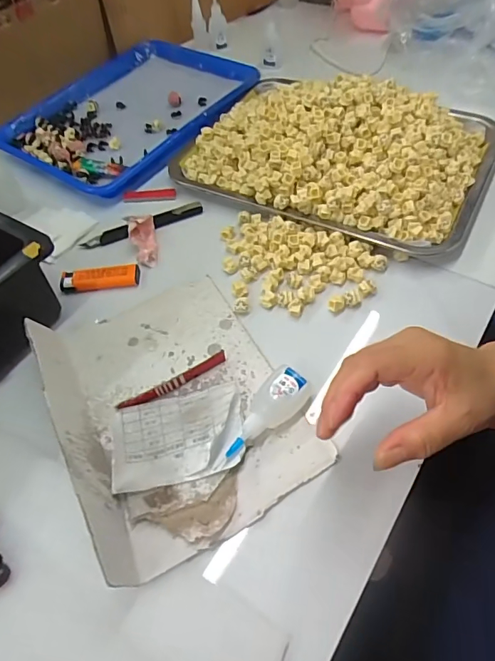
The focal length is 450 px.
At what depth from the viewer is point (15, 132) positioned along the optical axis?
648 millimetres

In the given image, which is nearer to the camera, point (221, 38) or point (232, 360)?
point (232, 360)

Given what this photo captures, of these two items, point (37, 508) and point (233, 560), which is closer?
point (233, 560)

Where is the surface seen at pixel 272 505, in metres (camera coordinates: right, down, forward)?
(0.018, 0.127, 0.333)

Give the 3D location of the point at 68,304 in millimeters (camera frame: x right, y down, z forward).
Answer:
(-184, -28, 468)

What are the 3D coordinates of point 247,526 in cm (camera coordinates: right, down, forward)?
(0.0, 13.9, 32.7)

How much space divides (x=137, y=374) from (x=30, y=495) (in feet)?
0.405

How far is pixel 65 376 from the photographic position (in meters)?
0.396

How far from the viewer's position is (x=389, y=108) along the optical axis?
19.73 inches

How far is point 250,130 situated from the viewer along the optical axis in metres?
0.525

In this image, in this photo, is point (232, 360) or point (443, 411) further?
point (232, 360)

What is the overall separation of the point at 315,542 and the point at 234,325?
197 millimetres

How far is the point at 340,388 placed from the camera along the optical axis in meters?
0.268

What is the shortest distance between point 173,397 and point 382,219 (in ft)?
0.893

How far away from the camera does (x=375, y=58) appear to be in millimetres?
702

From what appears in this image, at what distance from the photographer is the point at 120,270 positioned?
0.477 meters

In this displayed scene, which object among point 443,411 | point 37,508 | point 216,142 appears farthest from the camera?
point 216,142

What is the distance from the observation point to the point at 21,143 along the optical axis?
25.19 inches

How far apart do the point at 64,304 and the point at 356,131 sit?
1.223ft

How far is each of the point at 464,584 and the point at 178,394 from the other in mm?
247

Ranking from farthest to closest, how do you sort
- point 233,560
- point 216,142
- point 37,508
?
1. point 216,142
2. point 37,508
3. point 233,560

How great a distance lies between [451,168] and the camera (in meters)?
0.480

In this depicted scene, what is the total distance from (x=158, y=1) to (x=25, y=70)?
1.025ft
